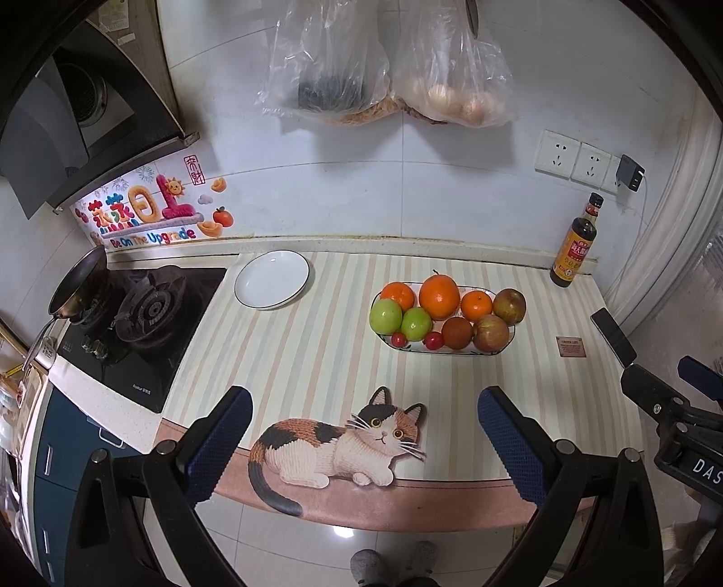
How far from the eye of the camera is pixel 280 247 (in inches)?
26.09

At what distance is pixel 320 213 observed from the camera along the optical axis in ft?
1.934

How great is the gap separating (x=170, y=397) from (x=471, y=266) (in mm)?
718

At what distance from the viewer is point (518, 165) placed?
0.421m

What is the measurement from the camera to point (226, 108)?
386 millimetres

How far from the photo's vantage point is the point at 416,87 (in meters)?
0.290

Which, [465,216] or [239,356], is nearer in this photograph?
[239,356]

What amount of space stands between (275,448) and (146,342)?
0.420 meters

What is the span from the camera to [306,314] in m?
0.551

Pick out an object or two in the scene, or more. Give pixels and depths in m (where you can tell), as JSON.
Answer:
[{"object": "gas stove", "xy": [135, 321], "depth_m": 0.536}, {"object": "cat-shaped mat", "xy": [339, 445], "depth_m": 0.388}, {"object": "oval fruit dish", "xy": [447, 350], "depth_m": 0.459}, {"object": "empty white plate", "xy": [272, 279], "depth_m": 0.611}, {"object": "pan", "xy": [79, 287]}]

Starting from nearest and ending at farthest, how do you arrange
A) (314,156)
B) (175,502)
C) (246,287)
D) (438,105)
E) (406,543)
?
(175,502)
(438,105)
(406,543)
(314,156)
(246,287)

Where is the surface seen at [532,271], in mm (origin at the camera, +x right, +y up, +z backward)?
(413, 86, -586)

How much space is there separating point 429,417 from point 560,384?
10.47 inches

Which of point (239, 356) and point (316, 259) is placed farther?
point (316, 259)

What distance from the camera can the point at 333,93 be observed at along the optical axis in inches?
11.30

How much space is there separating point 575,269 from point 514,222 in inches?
7.36

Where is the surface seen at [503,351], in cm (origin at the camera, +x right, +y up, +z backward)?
(26.1, -8.5, -46.6)

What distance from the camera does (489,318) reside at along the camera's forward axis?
1.420 ft
